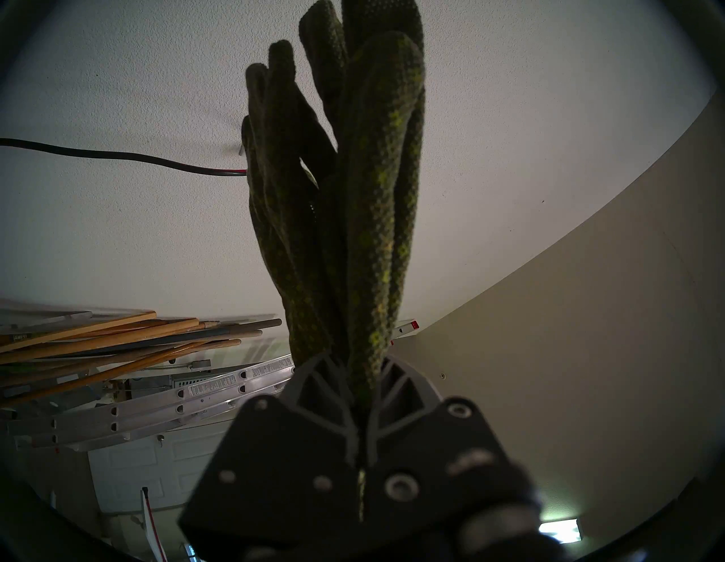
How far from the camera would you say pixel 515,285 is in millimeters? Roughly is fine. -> Approx. 1927 millimeters.
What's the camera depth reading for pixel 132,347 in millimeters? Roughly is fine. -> Approx. 916 millimeters.
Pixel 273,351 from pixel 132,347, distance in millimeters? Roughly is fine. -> Approx. 884 millimeters.
